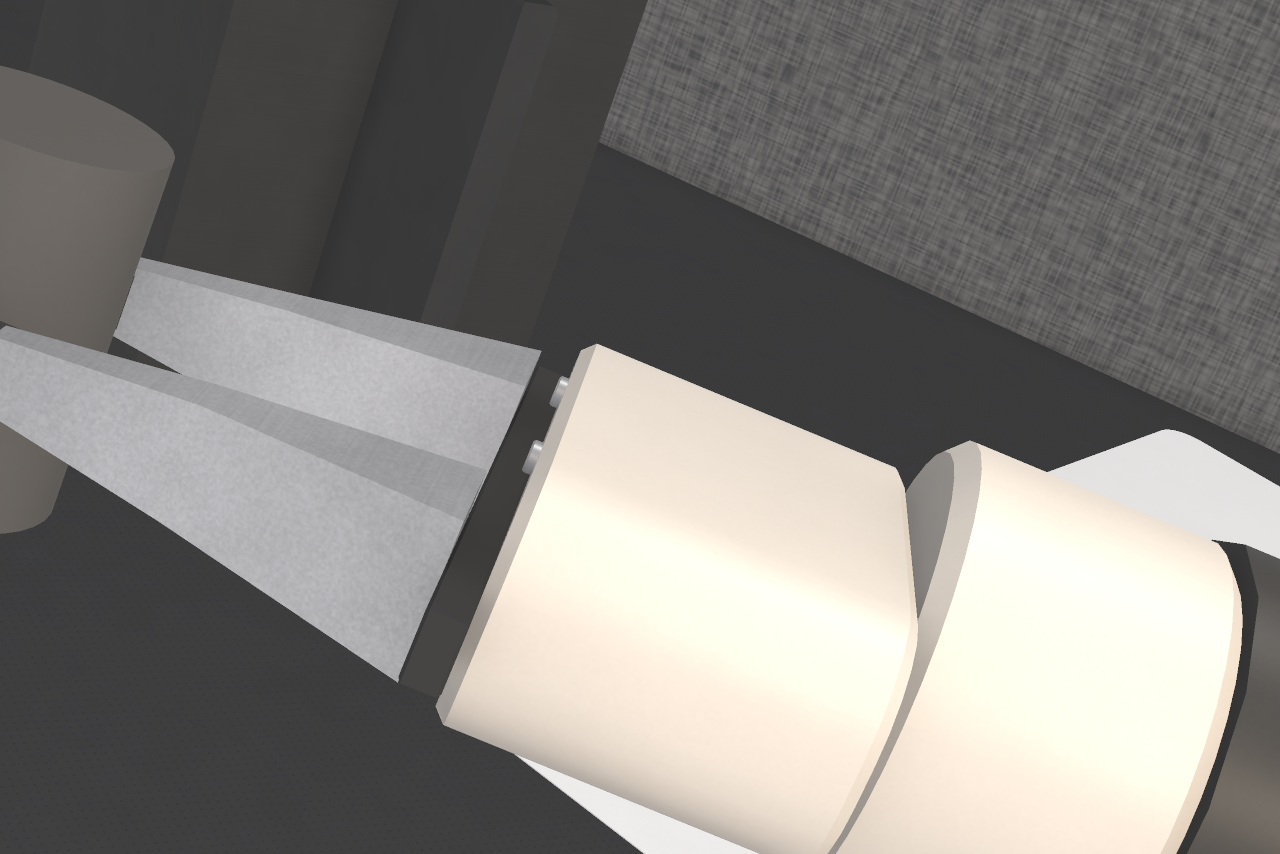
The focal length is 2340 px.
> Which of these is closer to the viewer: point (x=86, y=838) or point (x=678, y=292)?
point (x=86, y=838)
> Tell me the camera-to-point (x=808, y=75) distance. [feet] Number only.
11.3
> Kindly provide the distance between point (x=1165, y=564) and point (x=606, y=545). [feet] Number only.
0.3
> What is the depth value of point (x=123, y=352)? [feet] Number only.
7.2
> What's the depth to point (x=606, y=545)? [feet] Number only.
1.0
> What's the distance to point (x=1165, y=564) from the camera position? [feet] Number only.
1.1
